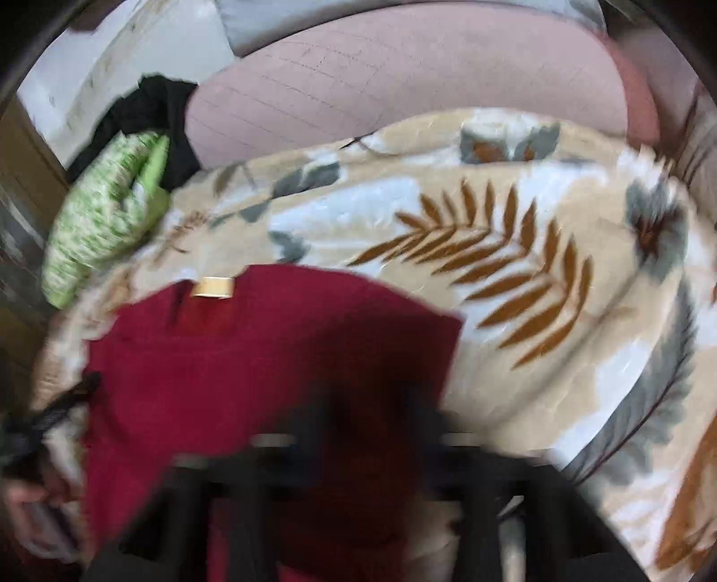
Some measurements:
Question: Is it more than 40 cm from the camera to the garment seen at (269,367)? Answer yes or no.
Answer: no

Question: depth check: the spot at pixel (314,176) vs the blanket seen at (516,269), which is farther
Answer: the spot at pixel (314,176)

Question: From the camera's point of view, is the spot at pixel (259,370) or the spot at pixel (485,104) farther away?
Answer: the spot at pixel (485,104)

